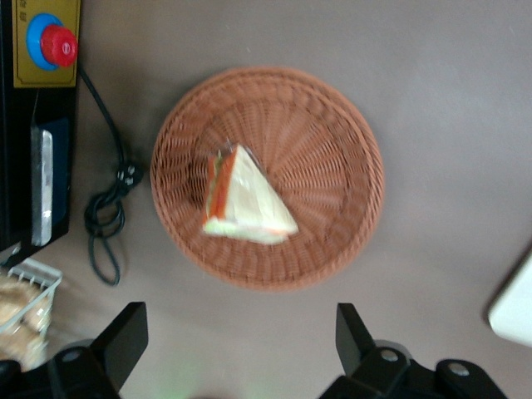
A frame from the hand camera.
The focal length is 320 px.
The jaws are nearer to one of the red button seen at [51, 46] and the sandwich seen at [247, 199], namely the sandwich.
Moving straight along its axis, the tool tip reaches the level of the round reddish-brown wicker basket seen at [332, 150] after 270 millimeters.
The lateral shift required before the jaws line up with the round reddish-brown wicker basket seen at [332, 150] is 97 millimeters to the right.
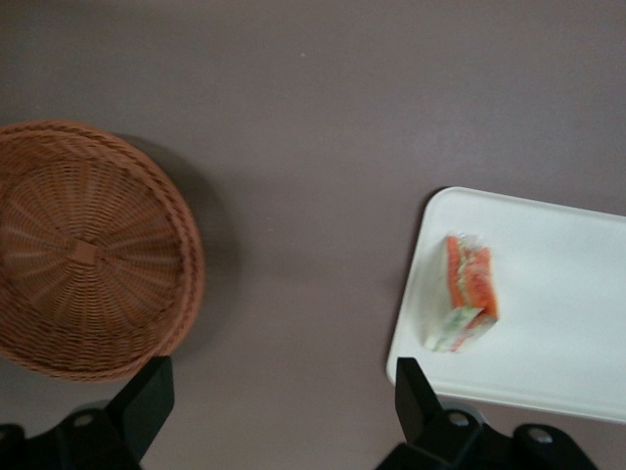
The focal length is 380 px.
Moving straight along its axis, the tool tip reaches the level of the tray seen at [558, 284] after 295 millimeters.
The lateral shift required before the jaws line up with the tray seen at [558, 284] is 313 millimeters to the right.
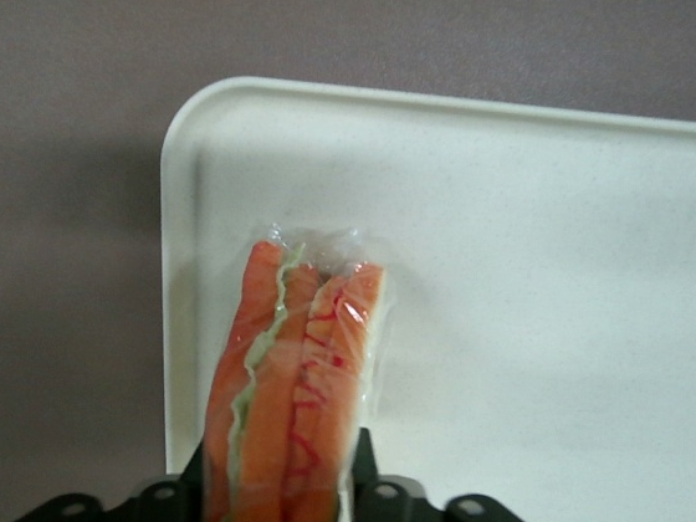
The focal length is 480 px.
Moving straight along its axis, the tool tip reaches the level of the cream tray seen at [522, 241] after 42 millimeters.
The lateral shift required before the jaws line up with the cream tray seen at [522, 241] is 91 millimeters to the right.
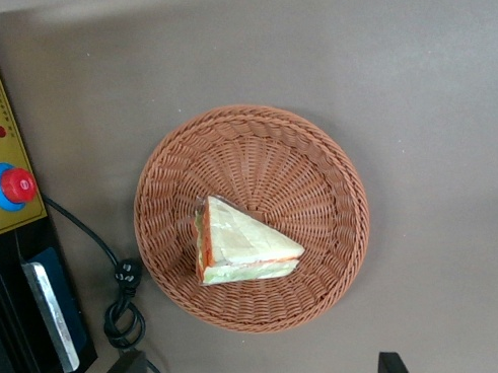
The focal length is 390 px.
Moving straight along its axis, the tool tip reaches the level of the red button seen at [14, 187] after 290 millimeters.
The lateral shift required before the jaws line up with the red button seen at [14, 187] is 301 millimeters to the left.
